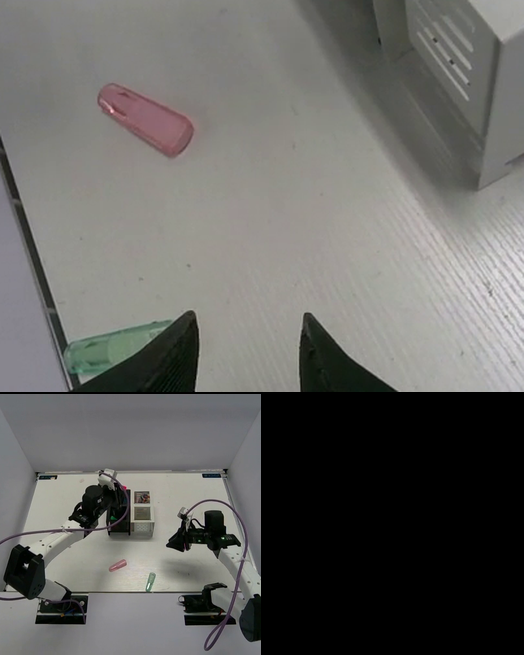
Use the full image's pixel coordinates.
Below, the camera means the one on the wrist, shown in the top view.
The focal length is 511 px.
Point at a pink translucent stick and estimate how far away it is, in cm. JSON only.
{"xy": [146, 120], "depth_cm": 35.4}
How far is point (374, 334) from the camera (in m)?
0.281
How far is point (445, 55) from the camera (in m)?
0.241
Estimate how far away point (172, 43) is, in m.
0.371
